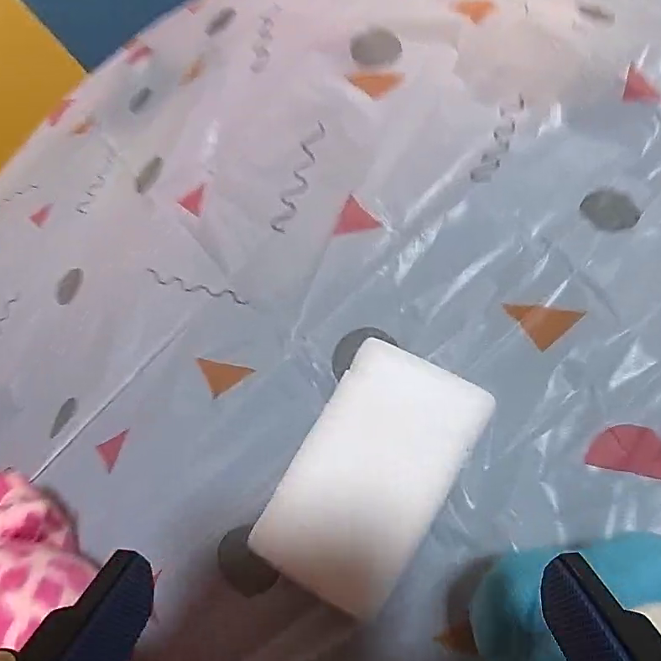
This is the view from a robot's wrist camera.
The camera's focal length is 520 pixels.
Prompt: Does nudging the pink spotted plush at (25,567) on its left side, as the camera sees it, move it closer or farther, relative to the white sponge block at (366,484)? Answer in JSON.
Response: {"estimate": "closer"}

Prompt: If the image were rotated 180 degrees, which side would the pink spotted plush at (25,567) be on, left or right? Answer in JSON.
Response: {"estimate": "right"}

